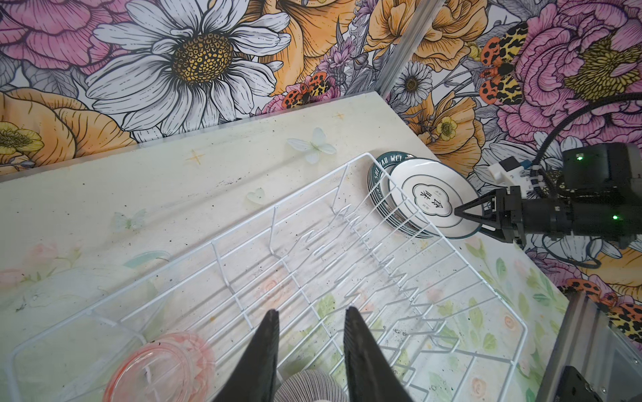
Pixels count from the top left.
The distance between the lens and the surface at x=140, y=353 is 19.1 centimeters.
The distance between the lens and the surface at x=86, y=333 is 27.0 centimeters.
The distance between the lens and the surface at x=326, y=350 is 33.1 centimeters.
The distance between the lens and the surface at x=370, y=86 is 75.7 centimeters.
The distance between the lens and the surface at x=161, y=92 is 38.3 centimeters.
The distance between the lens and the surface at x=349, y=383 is 8.5 centimeters.
